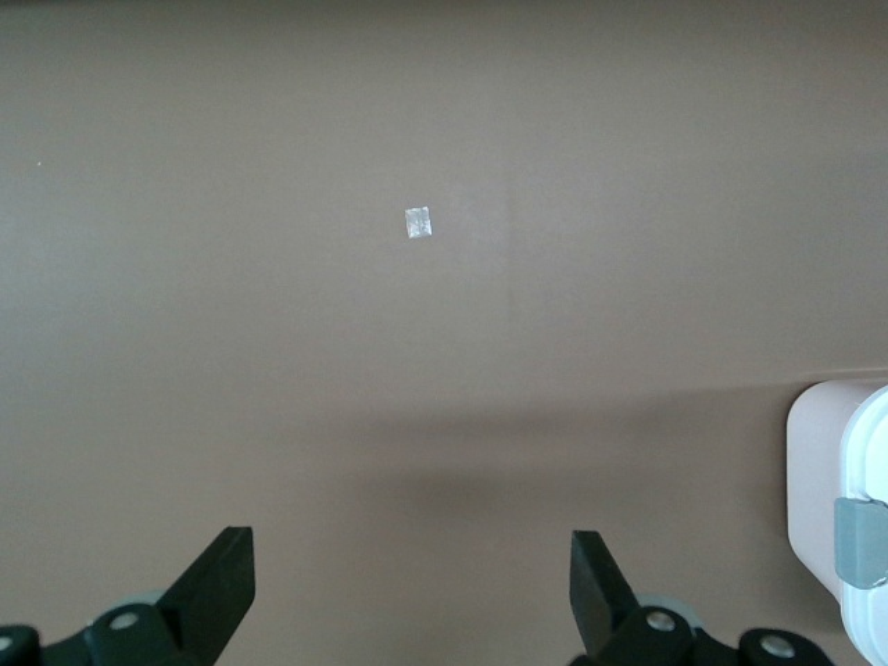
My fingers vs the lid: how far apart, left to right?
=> right 12.4 inches
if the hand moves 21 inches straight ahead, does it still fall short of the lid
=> no
